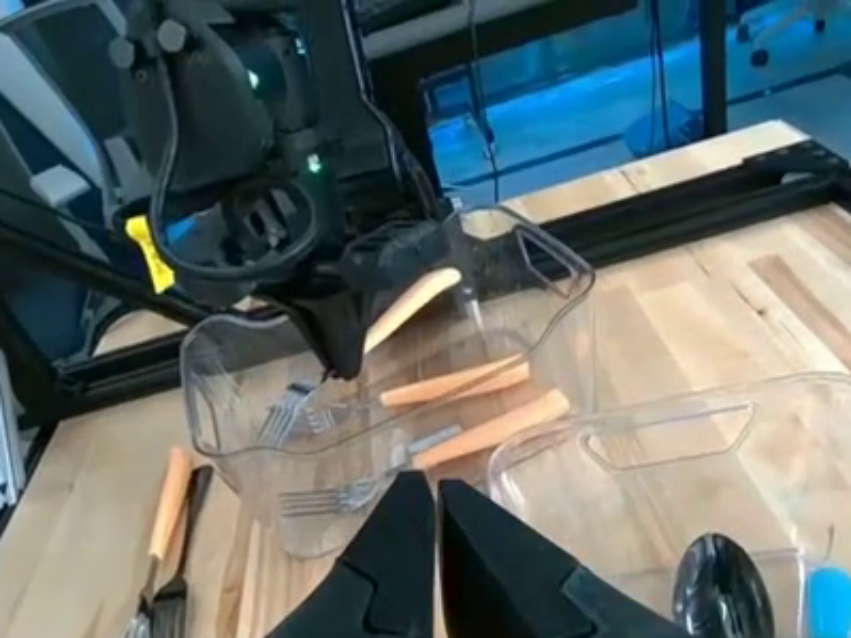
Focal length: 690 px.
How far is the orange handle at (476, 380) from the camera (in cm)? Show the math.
Physical size ~ 10.8 cm
Opposite edges: (386, 405), (528, 367)
Size in the image = sqrt((528 - 386)**2 + (405 - 367)**2) = 147 px
Distance = focal length * physical size / size in the image = 690 * 10.8 / 147 = 50.7 cm
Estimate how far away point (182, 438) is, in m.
0.588
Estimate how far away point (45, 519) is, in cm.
55.5
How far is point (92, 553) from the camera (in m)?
0.508
